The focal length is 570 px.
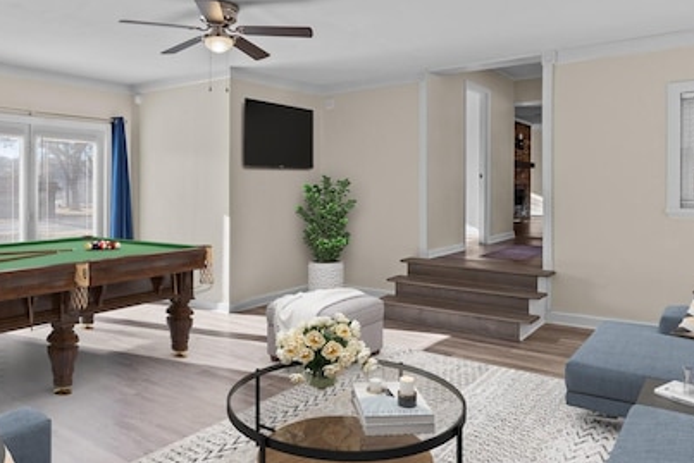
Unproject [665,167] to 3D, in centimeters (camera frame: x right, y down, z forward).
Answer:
(275, -56, 528)

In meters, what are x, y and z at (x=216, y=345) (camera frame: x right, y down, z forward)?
(-1.14, 0.99, 4.89)

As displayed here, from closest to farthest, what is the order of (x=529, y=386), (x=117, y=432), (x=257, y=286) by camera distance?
1. (x=117, y=432)
2. (x=529, y=386)
3. (x=257, y=286)

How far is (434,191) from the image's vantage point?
22.6 ft

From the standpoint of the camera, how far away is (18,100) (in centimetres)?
577

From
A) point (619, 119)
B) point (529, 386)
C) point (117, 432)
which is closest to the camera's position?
point (117, 432)

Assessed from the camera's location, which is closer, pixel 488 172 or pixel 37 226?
pixel 37 226

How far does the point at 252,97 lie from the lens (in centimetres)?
644

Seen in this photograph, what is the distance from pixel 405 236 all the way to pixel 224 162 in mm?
2298

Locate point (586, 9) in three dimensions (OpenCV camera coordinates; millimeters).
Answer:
(1761, -1654, 4435)

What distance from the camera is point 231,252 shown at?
6262 mm

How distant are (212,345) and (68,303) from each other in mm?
1516

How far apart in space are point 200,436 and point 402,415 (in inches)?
51.5

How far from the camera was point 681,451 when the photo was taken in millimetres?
2136

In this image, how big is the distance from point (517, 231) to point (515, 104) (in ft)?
6.99

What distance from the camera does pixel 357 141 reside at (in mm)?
7195

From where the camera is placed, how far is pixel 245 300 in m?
6.44

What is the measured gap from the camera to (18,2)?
3.82 metres

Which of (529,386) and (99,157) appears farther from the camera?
(99,157)

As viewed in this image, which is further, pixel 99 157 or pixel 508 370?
pixel 99 157

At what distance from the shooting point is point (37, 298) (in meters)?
3.52

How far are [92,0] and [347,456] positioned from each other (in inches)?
137

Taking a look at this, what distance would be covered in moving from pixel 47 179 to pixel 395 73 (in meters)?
4.14
